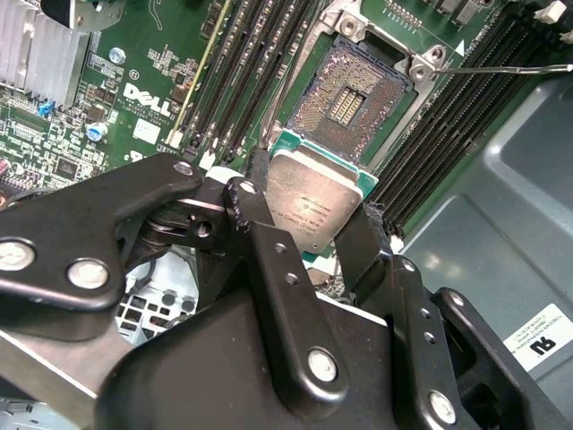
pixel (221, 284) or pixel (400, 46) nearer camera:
pixel (221, 284)
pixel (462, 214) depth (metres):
0.22
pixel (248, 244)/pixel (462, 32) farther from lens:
pixel (462, 32)
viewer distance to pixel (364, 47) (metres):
0.19
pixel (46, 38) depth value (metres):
0.17
